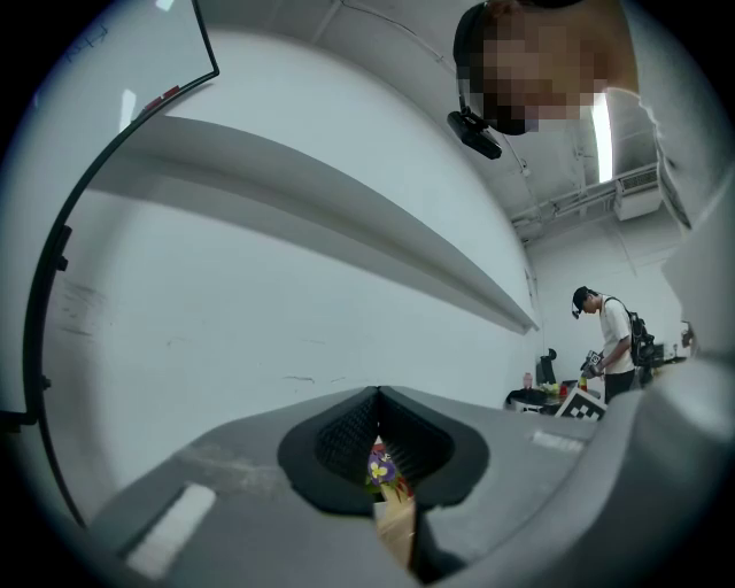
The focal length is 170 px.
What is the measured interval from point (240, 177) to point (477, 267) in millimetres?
965

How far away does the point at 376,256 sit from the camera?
0.59 metres

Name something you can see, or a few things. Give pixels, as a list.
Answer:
- purple flowers (380, 469)

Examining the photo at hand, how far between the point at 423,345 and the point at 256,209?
2.324ft

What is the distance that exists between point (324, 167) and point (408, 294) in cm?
49.4

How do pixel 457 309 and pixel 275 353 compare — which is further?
pixel 457 309

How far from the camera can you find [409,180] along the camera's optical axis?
545 millimetres

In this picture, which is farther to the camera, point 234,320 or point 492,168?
point 492,168

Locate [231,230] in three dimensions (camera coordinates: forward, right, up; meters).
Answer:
(0.343, -0.348, 0.165)

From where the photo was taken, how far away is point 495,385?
3.356ft

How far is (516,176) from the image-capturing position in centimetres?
147.7

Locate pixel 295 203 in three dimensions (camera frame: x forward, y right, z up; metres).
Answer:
(0.457, -0.228, 0.279)

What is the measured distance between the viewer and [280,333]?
1.223ft

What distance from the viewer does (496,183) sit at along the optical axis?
1653 mm

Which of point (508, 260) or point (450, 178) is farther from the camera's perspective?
point (508, 260)

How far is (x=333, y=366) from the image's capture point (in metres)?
0.43

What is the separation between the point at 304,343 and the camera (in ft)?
1.31

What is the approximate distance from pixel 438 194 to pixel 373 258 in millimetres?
423
